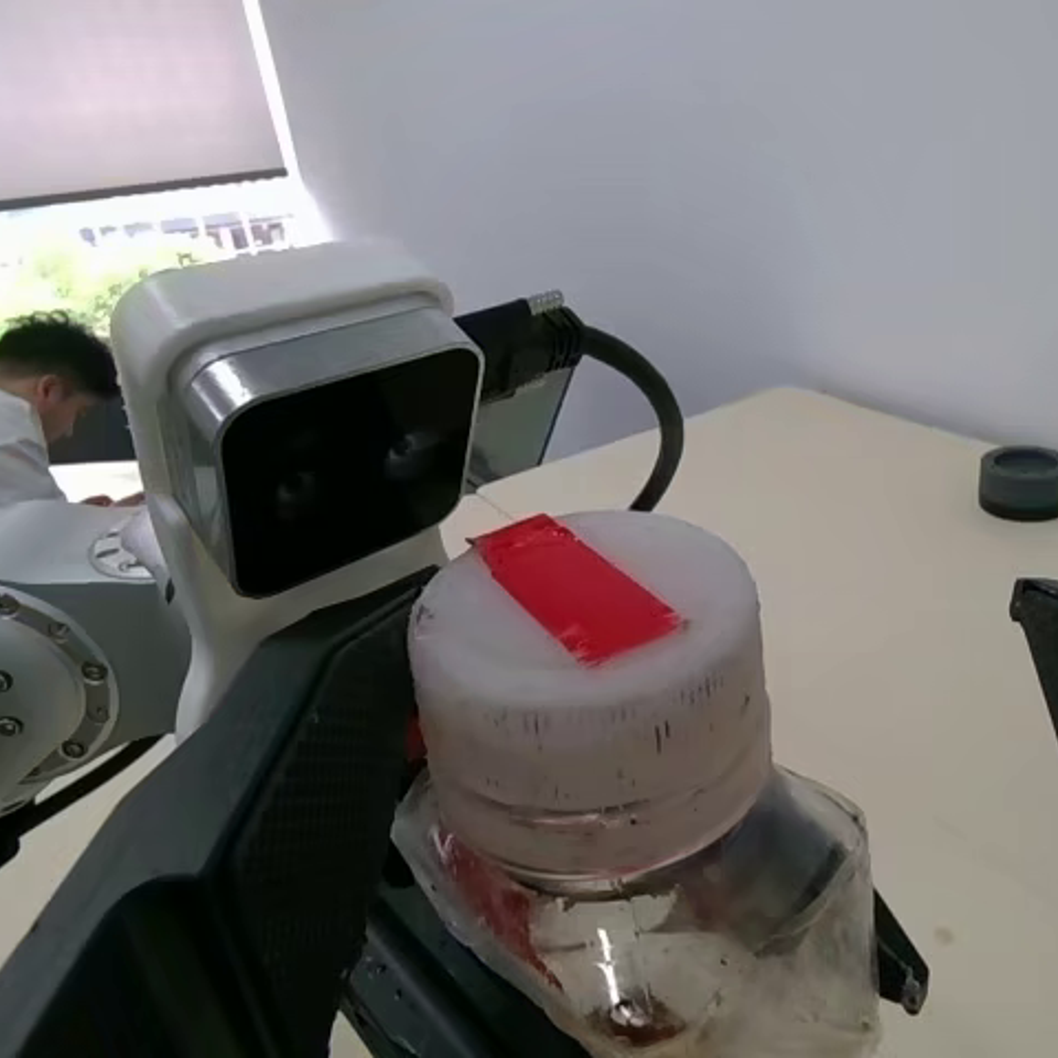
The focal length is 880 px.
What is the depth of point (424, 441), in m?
0.134
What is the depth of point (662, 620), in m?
0.089
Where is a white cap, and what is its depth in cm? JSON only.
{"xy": [574, 770], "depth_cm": 8.2}
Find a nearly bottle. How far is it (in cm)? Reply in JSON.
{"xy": [602, 832], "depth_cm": 8.6}
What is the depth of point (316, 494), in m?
0.127
